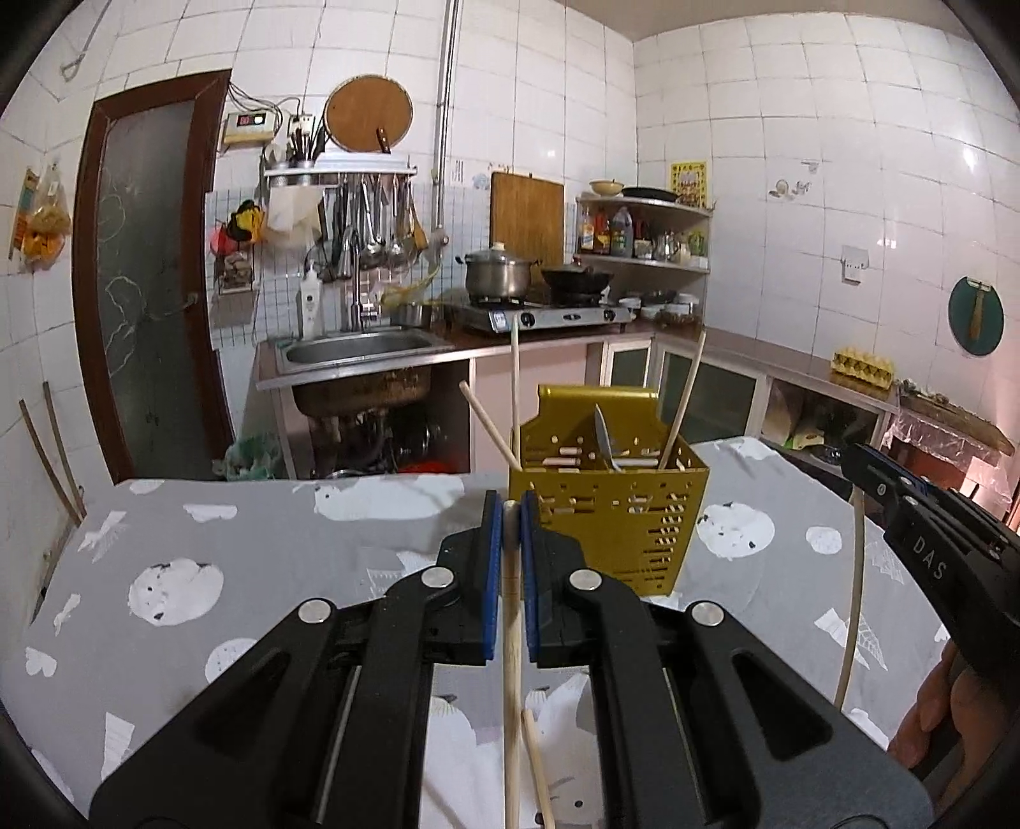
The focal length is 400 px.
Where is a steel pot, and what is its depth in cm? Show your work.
Location: (498, 273)
Opposite edges: (465, 274), (530, 274)
Apparent span = 530 - 465 = 65 px
Actual span ~ 23.5 cm
Depth = focal length * actual span / apparent span = 400 * 23.5 / 65 = 144.6 cm
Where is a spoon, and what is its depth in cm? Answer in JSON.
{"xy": [600, 428], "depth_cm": 30.8}
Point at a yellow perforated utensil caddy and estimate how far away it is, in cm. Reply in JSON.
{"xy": [611, 503], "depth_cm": 27.2}
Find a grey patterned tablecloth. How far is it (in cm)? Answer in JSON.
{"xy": [190, 574], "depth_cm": 26.4}
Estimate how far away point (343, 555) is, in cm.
33.6
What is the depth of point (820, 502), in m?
0.41
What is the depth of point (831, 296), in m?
1.33
